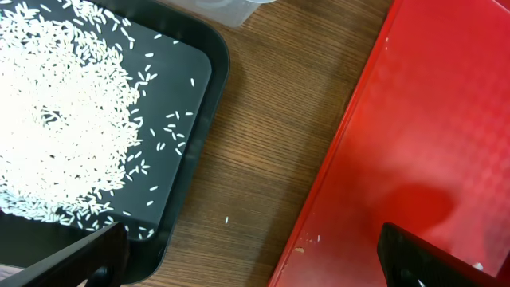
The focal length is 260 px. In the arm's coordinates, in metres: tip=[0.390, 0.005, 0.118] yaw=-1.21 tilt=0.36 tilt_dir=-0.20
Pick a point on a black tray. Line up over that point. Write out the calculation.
Black tray: at (184, 72)
Spot straight below the gripper: (225, 161)
Error right in the picture ≈ -0.031 m
Error up in the picture ≈ 0.071 m
Picture right, in the arm's axes = (cos(yaw), sin(yaw)) = (cos(-1.21), sin(-1.21)) = (0.353, -0.936)
Picture up, in the arm's axes = (-sin(yaw), cos(yaw)) = (0.936, 0.353)
Move = error right × picture right + error up × picture up = -0.031 × (0.353, -0.936) + 0.071 × (0.936, 0.353) = (0.056, 0.054) m
New position = tip + move = (0.390, 0.005) + (0.056, 0.054) = (0.446, 0.059) m
Length of the move = √(0.056² + 0.054²) = 0.078 m
Lined up before the move (within 0.02 m)? 0.078 ≥ 0.02, so no
